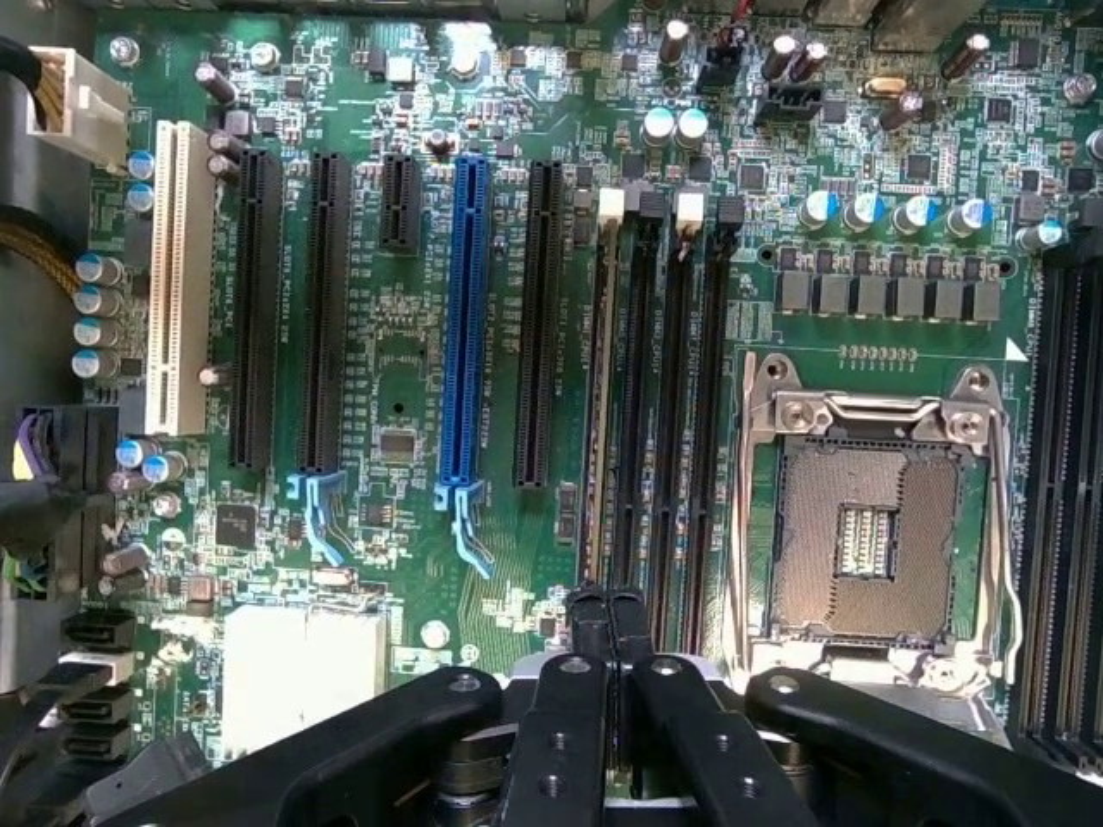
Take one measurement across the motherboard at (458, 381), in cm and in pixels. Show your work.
True size ≈ 27.8 cm
Edges: (87, 381), (1060, 381)
Size in pixels = 1060 − 87 = 973 px
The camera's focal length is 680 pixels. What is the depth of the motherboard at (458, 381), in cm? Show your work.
Depth = focal length × true size ÷ size in pixels = 680 × 27.8 ÷ 973 = 19.4 cm
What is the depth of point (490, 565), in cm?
19.7
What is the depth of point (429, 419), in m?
0.20
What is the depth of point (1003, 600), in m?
0.19
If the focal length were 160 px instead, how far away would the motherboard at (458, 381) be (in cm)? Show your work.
Depth = focal length × true size ÷ size in pixels = 160 × 27.8 ÷ 973 = 4.6 cm
